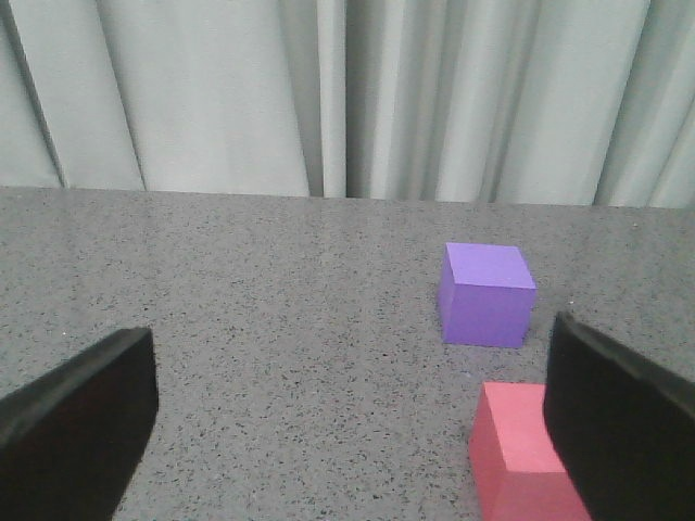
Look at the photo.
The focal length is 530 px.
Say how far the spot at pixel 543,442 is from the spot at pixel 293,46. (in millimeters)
about 467 millimeters

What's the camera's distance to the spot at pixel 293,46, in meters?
about 0.584 meters

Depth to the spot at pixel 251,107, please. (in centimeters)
about 59.2 centimeters

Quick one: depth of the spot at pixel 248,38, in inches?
about 21.9 inches

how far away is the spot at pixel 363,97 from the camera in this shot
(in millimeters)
about 614 millimeters

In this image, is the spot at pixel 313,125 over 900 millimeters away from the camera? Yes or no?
no

